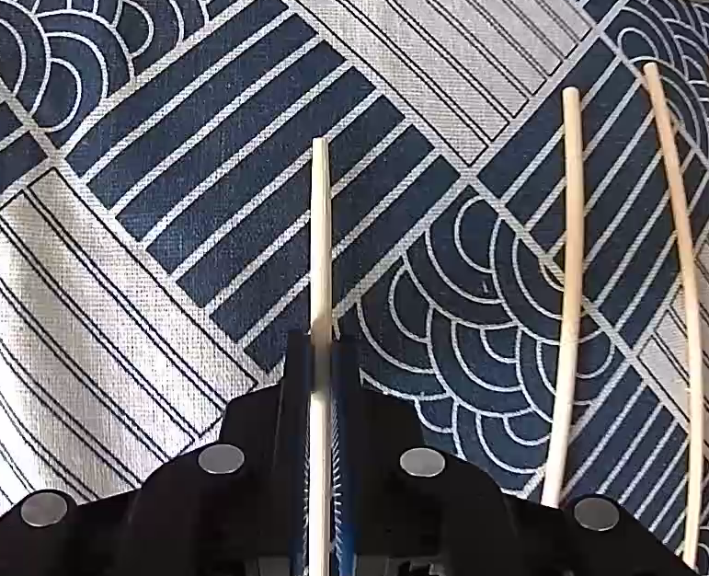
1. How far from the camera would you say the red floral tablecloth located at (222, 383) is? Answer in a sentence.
This image doesn't seem to have a red floral tablecloth in it.
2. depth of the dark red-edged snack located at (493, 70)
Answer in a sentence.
I can't answer that: there isn't a dark red-edged snack in the photo.
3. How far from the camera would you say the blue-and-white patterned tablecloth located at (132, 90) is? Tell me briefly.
128 mm from the camera.
